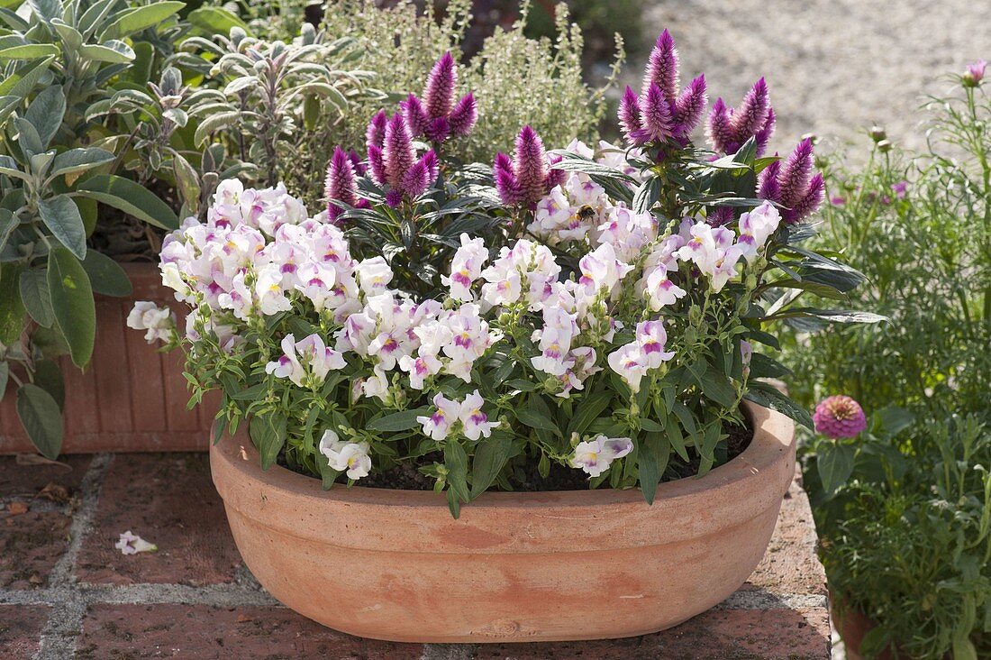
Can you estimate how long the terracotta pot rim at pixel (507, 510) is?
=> About 1.4 feet.
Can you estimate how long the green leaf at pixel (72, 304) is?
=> About 0.3 feet.
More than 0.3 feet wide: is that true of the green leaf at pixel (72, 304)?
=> No
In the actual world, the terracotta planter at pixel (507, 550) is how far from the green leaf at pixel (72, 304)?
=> The distance is about 1.5 feet.
